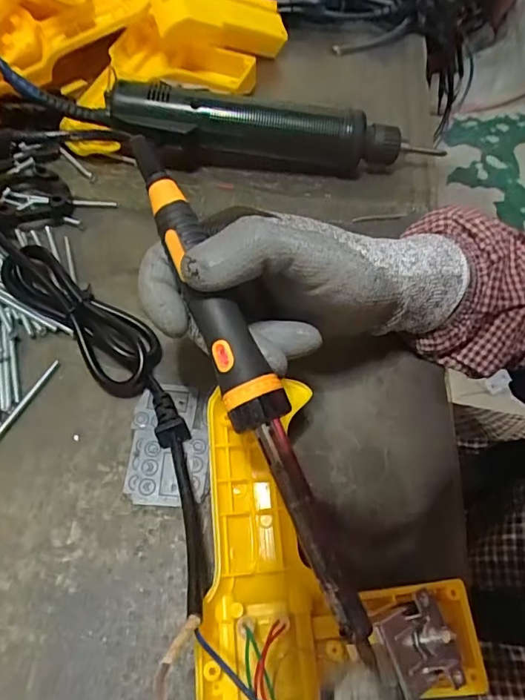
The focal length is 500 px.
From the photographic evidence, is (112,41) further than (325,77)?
No

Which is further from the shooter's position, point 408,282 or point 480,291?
point 480,291

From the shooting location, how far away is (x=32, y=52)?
0.427 metres

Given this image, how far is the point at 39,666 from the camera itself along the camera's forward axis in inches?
8.89

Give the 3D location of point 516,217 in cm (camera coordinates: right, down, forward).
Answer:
(72.0, -37.5, 142.9)

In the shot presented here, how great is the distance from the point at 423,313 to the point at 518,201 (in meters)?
1.402

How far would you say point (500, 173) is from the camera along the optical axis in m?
1.467

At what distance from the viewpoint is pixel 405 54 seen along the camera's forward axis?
1.618ft

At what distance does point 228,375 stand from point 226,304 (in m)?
0.030

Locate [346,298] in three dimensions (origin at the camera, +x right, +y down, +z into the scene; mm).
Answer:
(38, -23, 225)

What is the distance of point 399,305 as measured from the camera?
0.255m

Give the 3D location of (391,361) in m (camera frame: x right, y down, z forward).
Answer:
(0.079, 0.007, 0.311)

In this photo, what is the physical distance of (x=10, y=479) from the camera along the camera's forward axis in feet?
0.875

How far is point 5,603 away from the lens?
23.8 centimetres

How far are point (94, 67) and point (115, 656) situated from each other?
45.0 cm

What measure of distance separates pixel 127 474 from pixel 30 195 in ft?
0.739

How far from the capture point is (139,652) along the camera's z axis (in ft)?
0.756

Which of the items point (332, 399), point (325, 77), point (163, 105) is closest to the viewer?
point (332, 399)

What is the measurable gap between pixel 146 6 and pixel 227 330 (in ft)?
1.194

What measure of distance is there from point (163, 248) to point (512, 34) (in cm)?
185.4

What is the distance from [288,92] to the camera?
510 mm

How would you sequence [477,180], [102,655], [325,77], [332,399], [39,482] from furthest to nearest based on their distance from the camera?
1. [477,180]
2. [325,77]
3. [332,399]
4. [39,482]
5. [102,655]

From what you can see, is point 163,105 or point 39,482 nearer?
point 39,482
